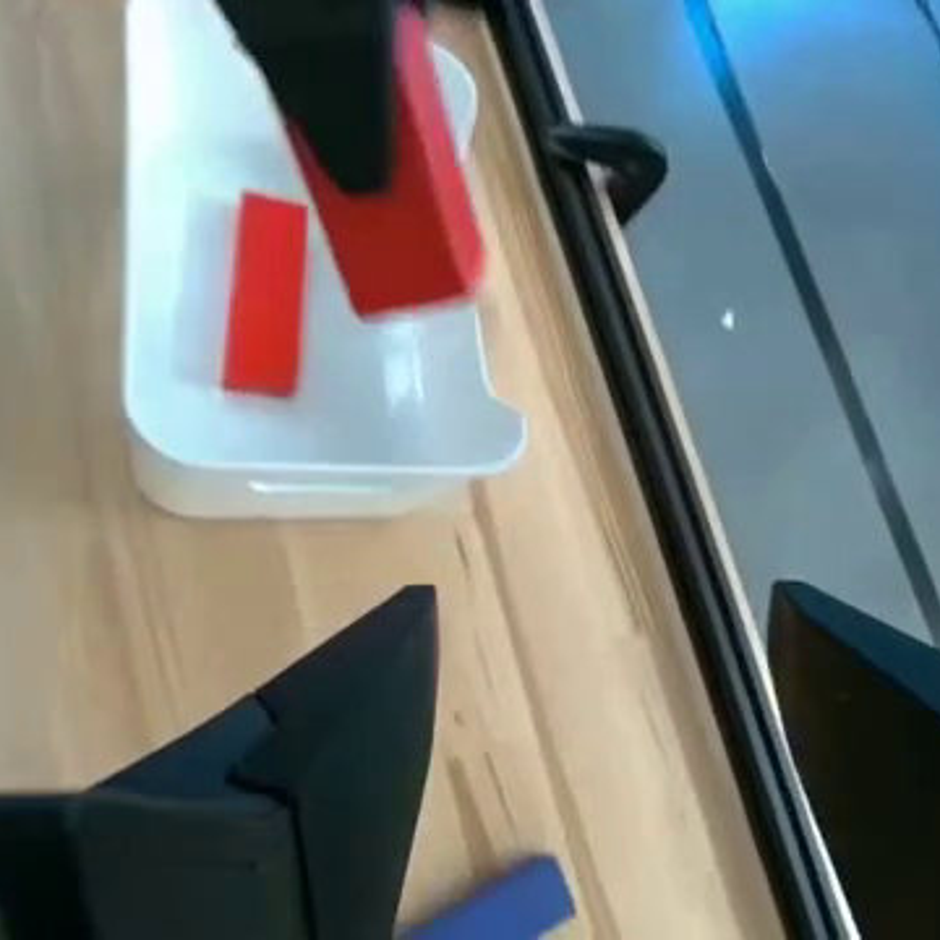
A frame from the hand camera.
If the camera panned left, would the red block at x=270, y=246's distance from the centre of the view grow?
no

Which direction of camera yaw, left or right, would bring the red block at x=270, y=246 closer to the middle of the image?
left

